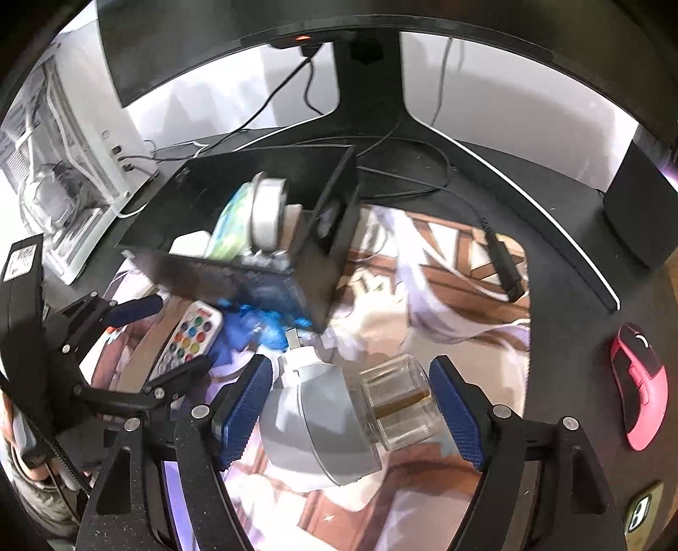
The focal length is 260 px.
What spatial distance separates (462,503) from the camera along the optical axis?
10.8 centimetres

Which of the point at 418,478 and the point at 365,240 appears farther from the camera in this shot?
the point at 365,240

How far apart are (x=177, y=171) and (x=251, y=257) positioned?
0.435 ft

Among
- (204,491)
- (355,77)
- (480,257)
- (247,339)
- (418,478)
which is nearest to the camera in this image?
(204,491)

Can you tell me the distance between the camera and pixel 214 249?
0.177m

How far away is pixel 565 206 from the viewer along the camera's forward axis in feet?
0.757

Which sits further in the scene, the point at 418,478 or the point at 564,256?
the point at 564,256

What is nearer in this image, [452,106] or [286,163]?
[286,163]

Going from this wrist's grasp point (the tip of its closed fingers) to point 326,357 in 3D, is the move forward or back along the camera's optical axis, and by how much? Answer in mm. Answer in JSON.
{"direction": "forward", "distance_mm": 37}

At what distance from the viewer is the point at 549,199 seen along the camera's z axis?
0.780 feet

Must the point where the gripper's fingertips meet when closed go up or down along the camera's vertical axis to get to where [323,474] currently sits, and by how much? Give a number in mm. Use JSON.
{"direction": "down", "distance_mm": 39}

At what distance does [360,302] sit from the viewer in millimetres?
185

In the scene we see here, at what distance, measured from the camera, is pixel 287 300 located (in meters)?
0.137

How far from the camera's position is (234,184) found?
0.222 meters

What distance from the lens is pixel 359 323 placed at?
0.177 meters

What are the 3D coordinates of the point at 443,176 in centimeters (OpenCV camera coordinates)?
(10.5, -13.4, 26.3)

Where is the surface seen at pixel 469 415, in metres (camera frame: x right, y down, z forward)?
(0.038, 0.039, 0.070)

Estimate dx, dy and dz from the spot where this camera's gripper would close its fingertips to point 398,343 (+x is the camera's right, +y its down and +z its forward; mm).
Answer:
(30, -3, 38)

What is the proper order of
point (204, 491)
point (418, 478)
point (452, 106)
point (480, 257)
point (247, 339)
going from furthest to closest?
1. point (452, 106)
2. point (480, 257)
3. point (247, 339)
4. point (418, 478)
5. point (204, 491)

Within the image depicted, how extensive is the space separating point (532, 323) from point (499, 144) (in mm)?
420

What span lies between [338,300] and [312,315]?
1.64 inches

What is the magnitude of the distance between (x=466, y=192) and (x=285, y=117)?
1.631 ft

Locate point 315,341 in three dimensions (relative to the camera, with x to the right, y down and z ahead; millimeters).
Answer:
(-24, 32, 173)

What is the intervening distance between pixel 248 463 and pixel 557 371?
0.742 ft

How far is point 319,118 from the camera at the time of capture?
31.2 cm

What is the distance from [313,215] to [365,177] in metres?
0.166

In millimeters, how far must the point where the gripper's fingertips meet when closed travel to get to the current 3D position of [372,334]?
46
